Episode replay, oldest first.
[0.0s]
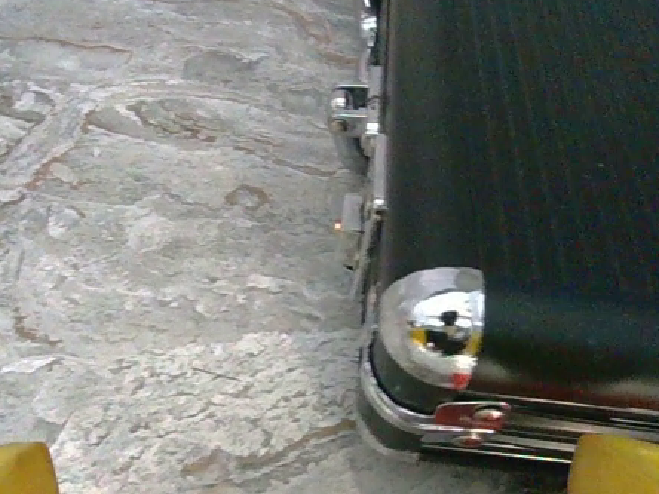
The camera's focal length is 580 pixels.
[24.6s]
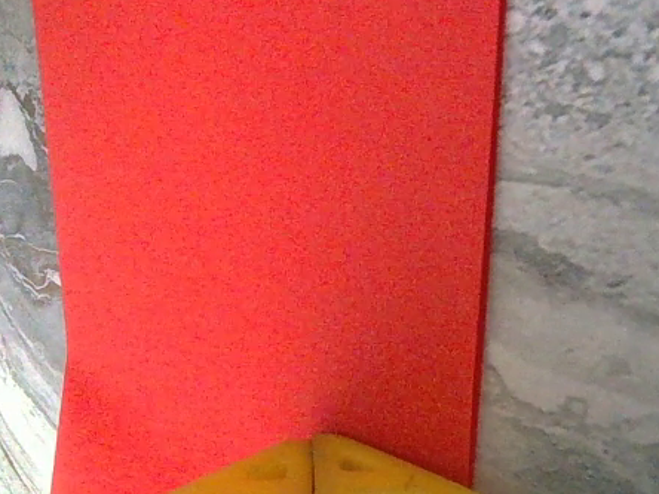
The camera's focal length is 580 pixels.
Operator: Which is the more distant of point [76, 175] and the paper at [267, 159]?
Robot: point [76, 175]
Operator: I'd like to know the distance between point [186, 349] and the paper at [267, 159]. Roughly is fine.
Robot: 4 cm
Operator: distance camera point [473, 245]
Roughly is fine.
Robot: 7 cm
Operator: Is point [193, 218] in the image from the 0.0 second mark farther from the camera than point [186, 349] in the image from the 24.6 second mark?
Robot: yes
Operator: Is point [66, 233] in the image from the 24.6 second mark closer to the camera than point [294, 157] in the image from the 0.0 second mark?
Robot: yes
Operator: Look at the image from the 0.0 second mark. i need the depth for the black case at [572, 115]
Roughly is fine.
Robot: 13 cm
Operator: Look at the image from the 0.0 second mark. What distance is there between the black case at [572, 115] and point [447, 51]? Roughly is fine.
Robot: 3 cm
